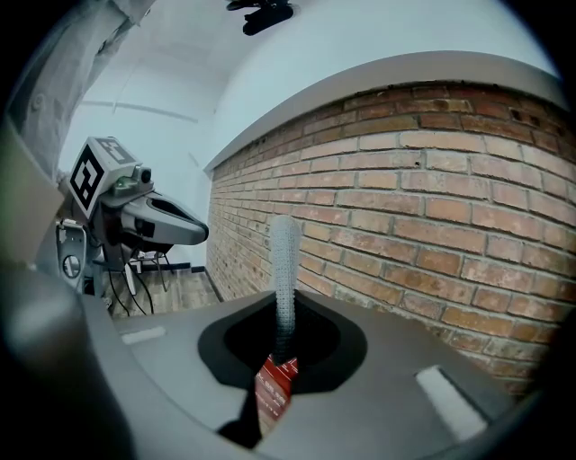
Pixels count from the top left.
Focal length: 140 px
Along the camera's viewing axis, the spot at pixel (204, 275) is 1662 mm out.
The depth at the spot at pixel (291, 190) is 562 mm.
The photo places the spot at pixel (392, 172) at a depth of 291 mm.
